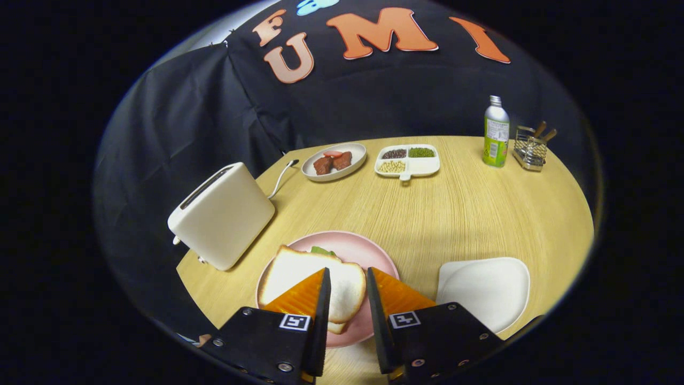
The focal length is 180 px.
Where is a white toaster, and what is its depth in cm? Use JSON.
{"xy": [219, 218], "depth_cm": 26.5}
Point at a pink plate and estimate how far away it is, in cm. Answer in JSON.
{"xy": [355, 249], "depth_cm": 24.7}
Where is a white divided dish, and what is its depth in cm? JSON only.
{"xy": [421, 166], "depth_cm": 37.0}
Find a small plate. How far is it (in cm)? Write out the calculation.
Location: (357, 148)
Opposite edges: (304, 174), (366, 150)
Apparent size = √((366 − 304)² + (174 − 150)²) = 66 px
Actual size ≈ 20.8 cm
Distance from the camera = focal length × actual size ÷ apparent size = 180 × 20.8 ÷ 66 = 56.7 cm
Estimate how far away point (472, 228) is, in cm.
22.4
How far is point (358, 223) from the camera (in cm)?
31.4
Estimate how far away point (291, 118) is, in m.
0.904
